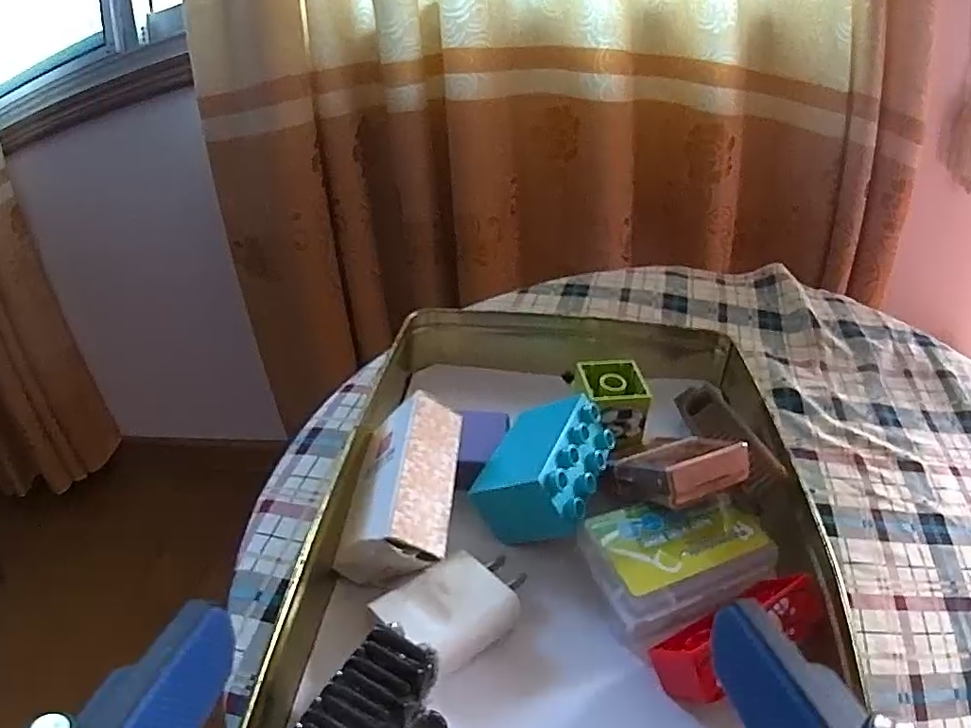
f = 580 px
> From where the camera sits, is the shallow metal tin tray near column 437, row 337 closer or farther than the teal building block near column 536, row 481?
Farther.
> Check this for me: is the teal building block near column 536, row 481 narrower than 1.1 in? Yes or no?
No.
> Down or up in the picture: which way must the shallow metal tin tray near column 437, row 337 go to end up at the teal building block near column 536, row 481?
Down.
